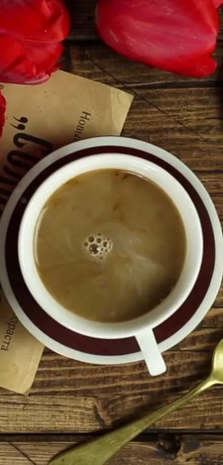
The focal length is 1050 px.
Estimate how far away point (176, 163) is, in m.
0.53
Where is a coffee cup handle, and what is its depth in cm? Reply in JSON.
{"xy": [151, 352], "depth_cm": 50.6}
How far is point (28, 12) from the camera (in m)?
0.51
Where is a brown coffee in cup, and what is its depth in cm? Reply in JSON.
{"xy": [109, 245], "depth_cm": 52.8}
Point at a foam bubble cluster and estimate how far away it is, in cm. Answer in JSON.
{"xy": [98, 246], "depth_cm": 52.9}
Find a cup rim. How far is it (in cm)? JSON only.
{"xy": [74, 318], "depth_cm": 51.7}
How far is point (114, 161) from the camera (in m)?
0.52
